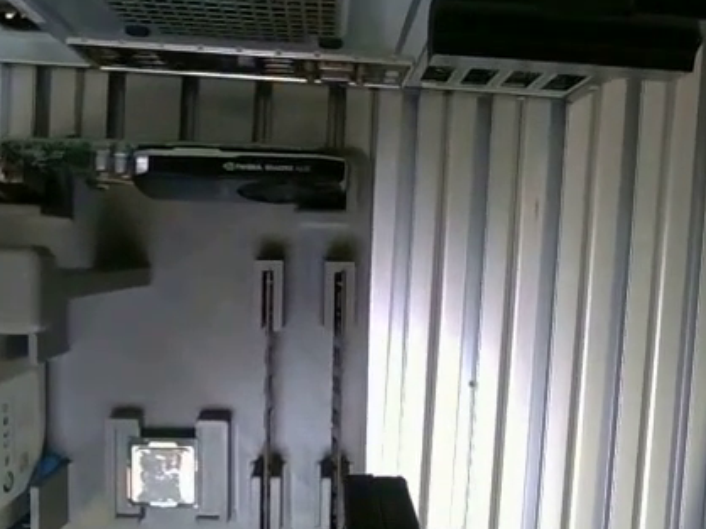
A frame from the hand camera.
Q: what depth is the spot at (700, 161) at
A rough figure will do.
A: 37 centimeters.
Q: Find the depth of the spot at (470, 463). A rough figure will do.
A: 37 centimeters.
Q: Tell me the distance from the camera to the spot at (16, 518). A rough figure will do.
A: 32 centimeters.
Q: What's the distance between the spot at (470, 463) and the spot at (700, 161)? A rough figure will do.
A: 21 centimeters.
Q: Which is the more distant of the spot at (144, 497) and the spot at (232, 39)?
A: The spot at (144, 497).
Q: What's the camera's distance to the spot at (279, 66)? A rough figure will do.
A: 32 centimeters.
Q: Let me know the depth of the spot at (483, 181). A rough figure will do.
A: 36 centimeters.
